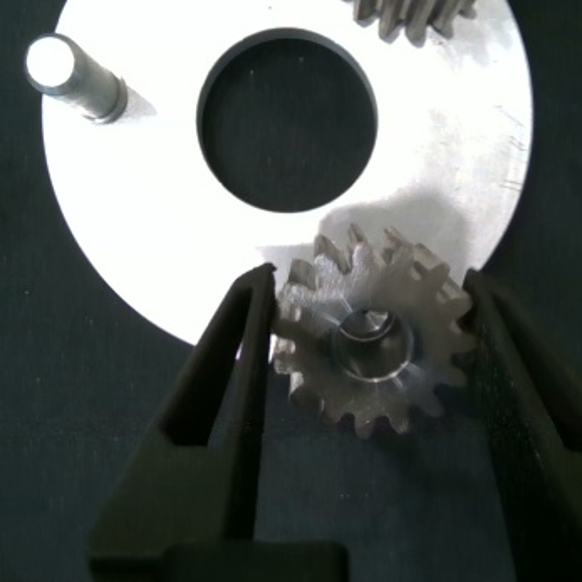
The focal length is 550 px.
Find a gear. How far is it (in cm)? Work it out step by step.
Pixel: (373, 304)
Edge pixels: (284, 287), (464, 377)
Size in the image = √((464 − 284)² + (377 − 287)²) = 201 px
True size ≈ 4.1 cm
Distance from the camera = focal length × true size ÷ size in the image = 550 × 4.1 ÷ 201 = 11.2 cm
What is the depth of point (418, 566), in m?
0.171
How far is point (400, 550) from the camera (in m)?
0.171
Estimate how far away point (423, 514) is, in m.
0.170
